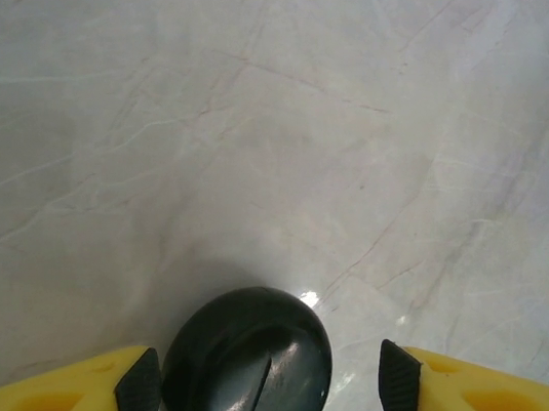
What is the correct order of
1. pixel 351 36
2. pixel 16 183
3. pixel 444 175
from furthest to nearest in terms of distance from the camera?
pixel 444 175, pixel 351 36, pixel 16 183

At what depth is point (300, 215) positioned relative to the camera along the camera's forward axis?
125 millimetres

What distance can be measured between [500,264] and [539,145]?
0.066 meters

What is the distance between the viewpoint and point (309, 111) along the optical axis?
4.83 inches

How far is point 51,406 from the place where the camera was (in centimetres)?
6.6

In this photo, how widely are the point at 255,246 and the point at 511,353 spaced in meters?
0.178

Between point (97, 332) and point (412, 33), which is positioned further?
point (412, 33)

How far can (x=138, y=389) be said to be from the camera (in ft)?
0.259

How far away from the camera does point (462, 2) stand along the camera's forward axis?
0.521 ft

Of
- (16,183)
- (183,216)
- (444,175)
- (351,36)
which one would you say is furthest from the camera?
(444,175)

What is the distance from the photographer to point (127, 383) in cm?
7.4

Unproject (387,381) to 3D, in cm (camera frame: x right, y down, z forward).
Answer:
(2.5, 3.9, 8.9)

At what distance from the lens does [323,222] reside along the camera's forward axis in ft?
0.427

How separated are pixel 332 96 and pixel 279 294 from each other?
0.209ft

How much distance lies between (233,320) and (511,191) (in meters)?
0.164

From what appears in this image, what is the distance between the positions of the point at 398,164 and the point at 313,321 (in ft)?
0.234

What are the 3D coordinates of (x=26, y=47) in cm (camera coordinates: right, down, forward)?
(-5.0, -3.2, 8.1)

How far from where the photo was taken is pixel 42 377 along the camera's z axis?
0.071 m

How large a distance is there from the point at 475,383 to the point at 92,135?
91 mm

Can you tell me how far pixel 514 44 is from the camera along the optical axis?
18.3cm

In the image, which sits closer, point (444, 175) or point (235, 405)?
point (235, 405)

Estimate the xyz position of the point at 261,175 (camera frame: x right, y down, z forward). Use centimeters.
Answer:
(-0.4, -0.8, 11.5)

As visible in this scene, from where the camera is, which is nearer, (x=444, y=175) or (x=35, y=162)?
(x=35, y=162)
